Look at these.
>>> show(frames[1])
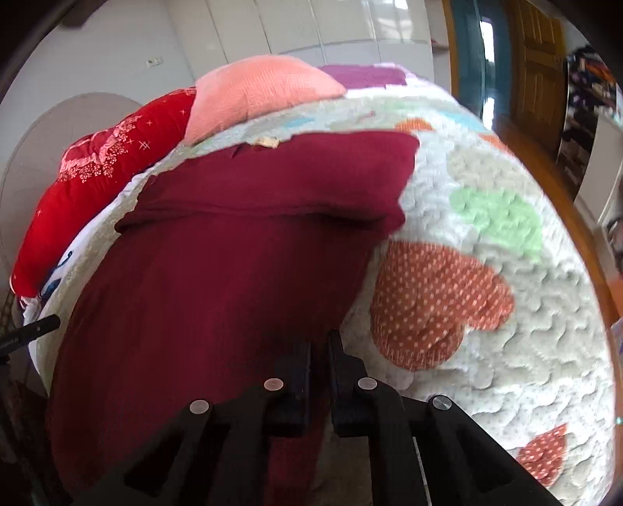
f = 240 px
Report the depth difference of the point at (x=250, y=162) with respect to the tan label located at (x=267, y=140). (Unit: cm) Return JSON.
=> {"value_cm": -7}
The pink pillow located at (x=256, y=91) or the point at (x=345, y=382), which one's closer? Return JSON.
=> {"value": "point at (x=345, y=382)"}
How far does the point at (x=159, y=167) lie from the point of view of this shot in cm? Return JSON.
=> {"value_cm": 48}
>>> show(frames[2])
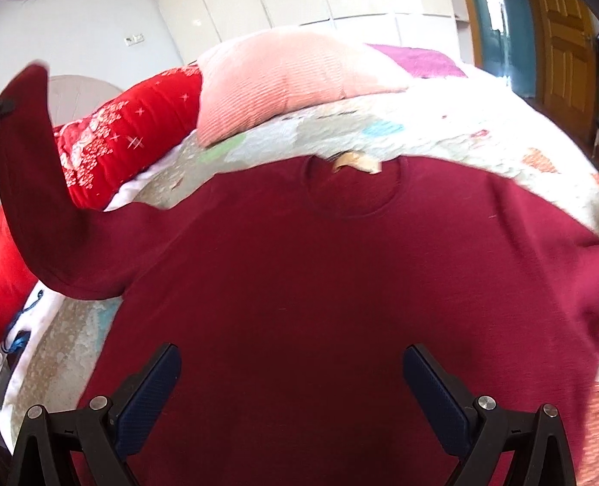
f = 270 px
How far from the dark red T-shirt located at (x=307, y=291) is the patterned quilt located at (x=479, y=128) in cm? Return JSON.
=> {"value_cm": 30}
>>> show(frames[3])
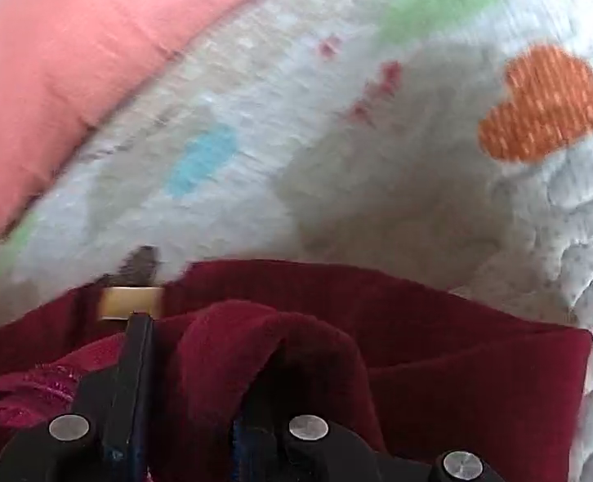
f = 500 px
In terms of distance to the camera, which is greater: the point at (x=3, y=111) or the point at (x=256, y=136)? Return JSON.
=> {"value": "point at (x=3, y=111)"}
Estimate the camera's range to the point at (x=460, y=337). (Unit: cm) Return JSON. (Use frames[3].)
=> {"value_cm": 15}
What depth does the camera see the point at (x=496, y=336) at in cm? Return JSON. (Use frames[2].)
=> {"value_cm": 10}
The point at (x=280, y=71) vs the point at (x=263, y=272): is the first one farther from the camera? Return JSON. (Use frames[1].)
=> {"value": true}
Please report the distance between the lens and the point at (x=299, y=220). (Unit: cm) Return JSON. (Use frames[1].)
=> {"value_cm": 18}
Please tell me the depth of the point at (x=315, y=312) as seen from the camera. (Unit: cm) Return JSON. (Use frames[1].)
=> {"value_cm": 14}
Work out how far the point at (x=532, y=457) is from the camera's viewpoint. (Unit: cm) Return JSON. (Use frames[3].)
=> {"value_cm": 11}
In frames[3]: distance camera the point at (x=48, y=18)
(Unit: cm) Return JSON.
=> {"value_cm": 39}
